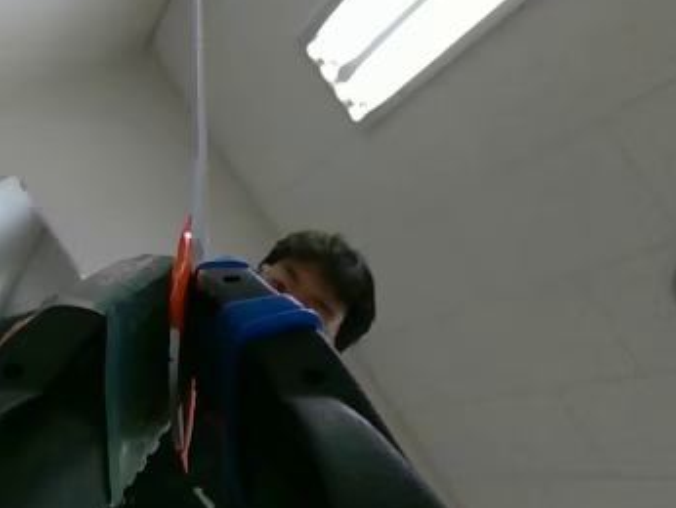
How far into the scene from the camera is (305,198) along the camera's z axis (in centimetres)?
246.0

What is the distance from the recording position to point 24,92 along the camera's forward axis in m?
2.330

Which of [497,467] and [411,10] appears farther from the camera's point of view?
[497,467]

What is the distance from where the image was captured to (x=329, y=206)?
7.848 ft

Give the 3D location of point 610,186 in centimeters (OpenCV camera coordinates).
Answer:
(56.4, -14.0, 165.7)

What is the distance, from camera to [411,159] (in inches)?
79.52

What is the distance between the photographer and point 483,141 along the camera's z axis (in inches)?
71.75

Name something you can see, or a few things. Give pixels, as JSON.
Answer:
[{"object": "thin rod", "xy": [198, 73]}]

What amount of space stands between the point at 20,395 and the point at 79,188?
249.5 cm

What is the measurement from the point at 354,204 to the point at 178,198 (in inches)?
25.79

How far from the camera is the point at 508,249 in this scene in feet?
6.451

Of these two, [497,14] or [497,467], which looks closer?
[497,14]

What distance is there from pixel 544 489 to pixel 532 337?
0.626 metres

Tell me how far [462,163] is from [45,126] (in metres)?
1.360

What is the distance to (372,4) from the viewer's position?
180.1 centimetres

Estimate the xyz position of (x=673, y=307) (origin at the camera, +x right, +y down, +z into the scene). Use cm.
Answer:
(71.7, 11.6, 171.9)

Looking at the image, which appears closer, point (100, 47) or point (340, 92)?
point (340, 92)

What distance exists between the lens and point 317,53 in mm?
2026
